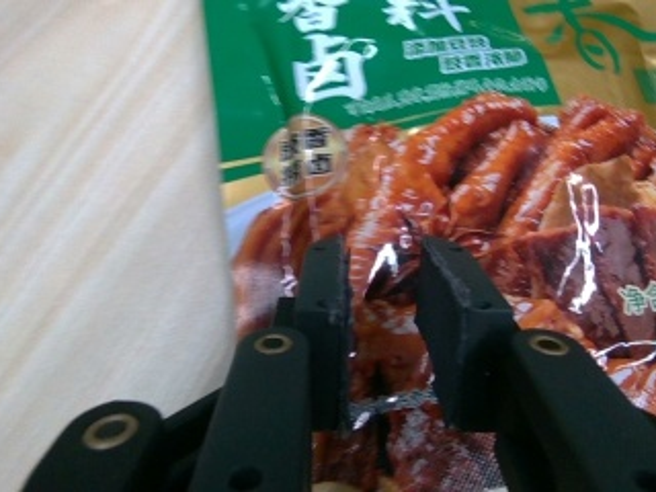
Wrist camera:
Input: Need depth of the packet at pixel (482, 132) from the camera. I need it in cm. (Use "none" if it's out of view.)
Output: 12.7 cm
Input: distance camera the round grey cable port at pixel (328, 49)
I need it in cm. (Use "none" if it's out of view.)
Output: none
